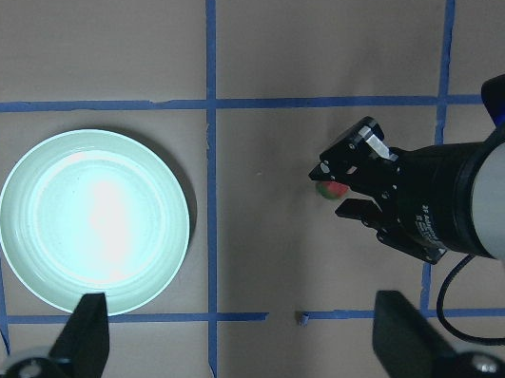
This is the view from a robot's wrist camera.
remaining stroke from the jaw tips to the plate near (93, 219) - 308 millimeters.
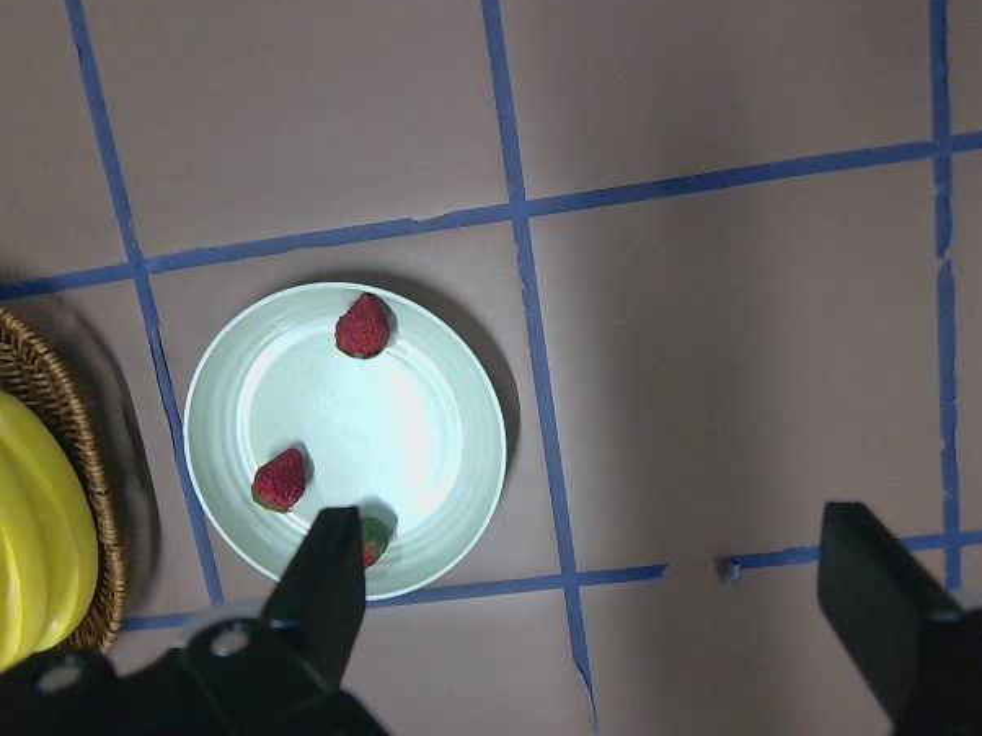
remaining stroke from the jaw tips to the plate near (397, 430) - 300 millimeters.
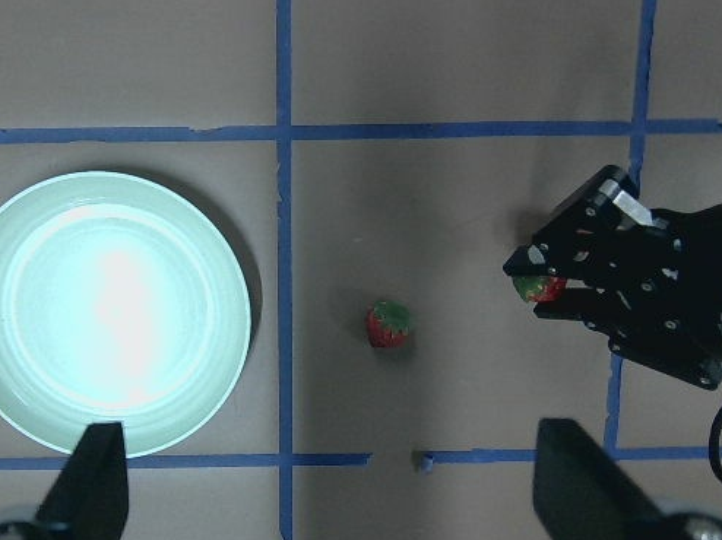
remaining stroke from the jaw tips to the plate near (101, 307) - 308 millimeters.
